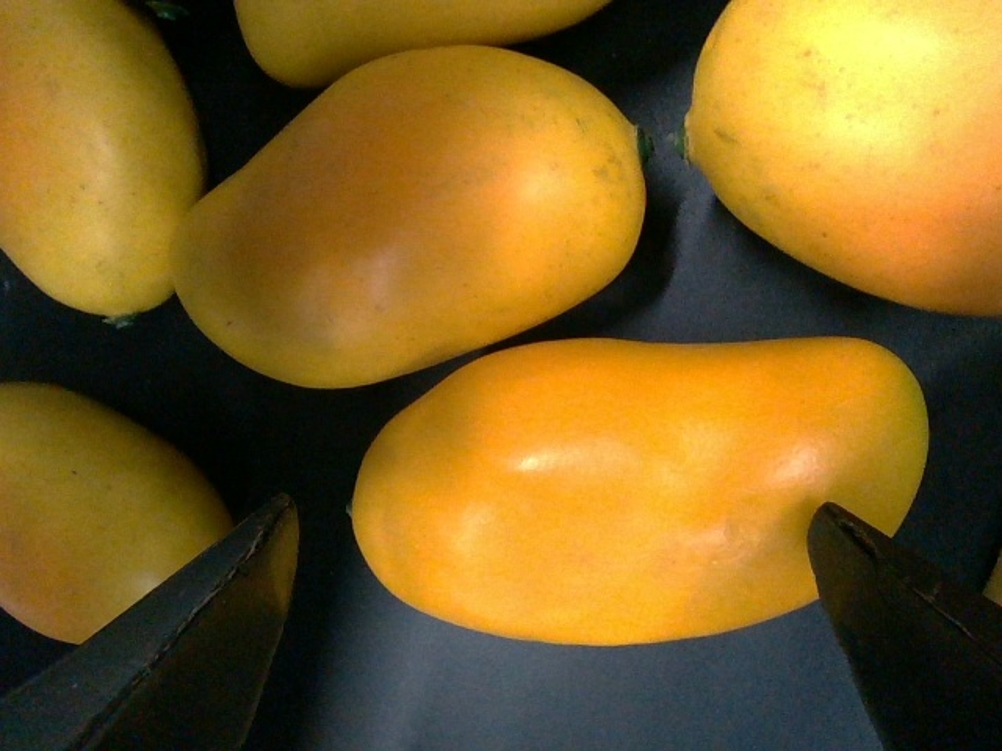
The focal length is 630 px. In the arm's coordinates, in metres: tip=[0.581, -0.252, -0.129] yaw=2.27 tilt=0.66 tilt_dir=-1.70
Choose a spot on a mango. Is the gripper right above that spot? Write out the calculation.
Mango: at (642, 485)
Where the gripper would land: (567, 512)
Gap right in the image ≈ 0.012 m
Gap up in the image ≈ 0.005 m
Image right, in the arm's axes = (cos(yaw), sin(yaw)) = (cos(2.27), sin(2.27)) = (-0.644, 0.765)
Image up, in the arm's axes = (-sin(yaw), cos(yaw)) = (-0.765, -0.644)
Move = gap right * image right + gap up * image up = 0.012 * (-0.644, 0.765) + 0.005 * (-0.765, -0.644) = (-0.012, 0.006) m
Target = tip + move = (0.581, -0.252) + (-0.012, 0.006) = (0.569, -0.246) m
Distance to move = sqrt((-0.012)^2 + 0.006^2) = 0.013 m
Lined up (within 0.02 m)? 0.013 < 0.02, so yes
